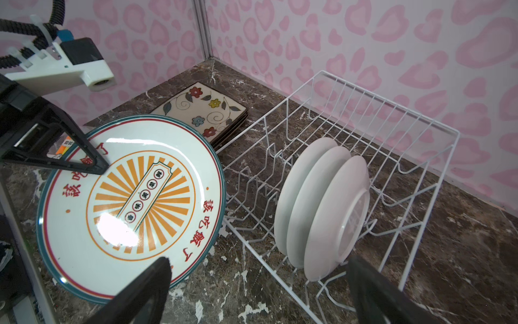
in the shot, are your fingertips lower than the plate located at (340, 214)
Yes.
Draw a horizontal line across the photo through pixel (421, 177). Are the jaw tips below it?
Yes.
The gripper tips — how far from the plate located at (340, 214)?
177 mm, roughly.
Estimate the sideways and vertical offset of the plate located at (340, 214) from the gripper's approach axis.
Move 110 mm to the right and 73 mm down.
